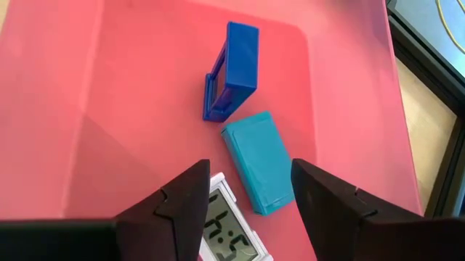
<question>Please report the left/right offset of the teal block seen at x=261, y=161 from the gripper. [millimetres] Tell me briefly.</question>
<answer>8 millimeters to the right, approximately.</answer>
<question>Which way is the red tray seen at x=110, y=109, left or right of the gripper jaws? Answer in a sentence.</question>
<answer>It's left for the red tray seen at x=110, y=109.</answer>
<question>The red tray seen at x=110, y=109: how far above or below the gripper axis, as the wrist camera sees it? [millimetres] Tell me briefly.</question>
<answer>Around 15 millimeters up, I think.</answer>
